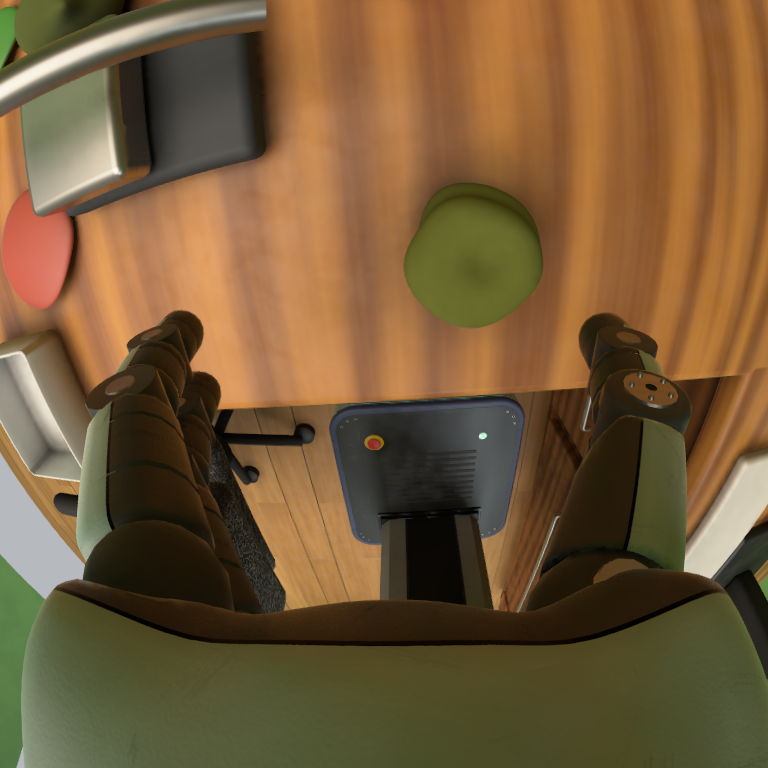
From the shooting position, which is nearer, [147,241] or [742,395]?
[147,241]

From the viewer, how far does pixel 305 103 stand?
18.4 cm

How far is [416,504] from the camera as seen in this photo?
1.047 metres

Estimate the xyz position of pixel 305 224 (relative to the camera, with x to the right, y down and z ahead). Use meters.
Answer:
(-0.050, -0.102, 0.225)

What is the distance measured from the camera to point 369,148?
0.200 meters

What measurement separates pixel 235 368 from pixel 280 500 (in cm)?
128.4

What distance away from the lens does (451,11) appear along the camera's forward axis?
0.149 metres

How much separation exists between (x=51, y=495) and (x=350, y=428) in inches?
82.75

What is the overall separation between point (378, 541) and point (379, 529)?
0.240 feet

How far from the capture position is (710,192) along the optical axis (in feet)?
0.624

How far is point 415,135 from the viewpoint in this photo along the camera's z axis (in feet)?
0.639

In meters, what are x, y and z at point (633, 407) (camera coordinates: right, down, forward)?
(0.061, 0.006, 0.080)

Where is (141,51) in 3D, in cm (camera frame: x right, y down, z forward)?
(-9.3, -12.7, 8.4)

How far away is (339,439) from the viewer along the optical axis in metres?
0.928

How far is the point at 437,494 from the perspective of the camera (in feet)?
3.353

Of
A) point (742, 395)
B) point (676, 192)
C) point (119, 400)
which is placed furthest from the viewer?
point (742, 395)

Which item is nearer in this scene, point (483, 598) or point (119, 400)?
point (119, 400)

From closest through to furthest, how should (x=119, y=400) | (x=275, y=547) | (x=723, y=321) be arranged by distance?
(x=119, y=400) < (x=723, y=321) < (x=275, y=547)

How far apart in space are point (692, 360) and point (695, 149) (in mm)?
183

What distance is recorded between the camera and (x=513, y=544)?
61.87 inches

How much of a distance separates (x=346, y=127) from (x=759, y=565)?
3.482 ft

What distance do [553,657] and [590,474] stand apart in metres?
0.053

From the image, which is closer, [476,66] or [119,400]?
[119,400]
